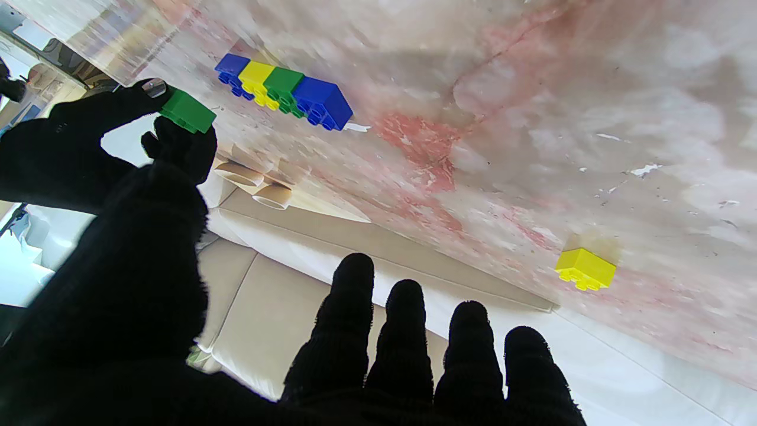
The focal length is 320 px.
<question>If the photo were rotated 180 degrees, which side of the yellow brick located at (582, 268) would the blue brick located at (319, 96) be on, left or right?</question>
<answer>right</answer>
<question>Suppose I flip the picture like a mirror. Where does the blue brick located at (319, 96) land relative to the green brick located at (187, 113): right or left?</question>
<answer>left</answer>
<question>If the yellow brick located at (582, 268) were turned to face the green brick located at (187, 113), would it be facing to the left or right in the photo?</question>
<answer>left</answer>
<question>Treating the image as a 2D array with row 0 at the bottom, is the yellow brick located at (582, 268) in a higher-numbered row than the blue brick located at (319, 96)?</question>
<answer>no</answer>
